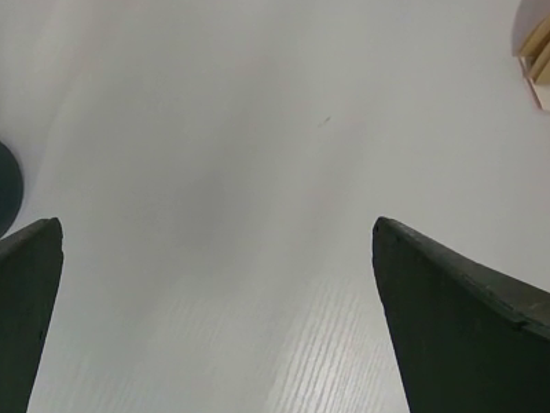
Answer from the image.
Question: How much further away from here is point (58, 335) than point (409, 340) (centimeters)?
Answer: 22.7 centimeters

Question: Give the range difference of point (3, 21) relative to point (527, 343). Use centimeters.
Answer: 29.4 centimeters

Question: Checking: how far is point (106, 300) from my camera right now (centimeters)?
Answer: 35.9 centimeters

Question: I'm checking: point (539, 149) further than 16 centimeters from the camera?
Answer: yes

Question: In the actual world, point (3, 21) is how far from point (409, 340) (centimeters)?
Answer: 37.8 centimeters

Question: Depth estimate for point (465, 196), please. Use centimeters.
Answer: 38.5 centimeters

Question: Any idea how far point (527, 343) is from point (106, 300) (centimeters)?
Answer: 31.9 centimeters

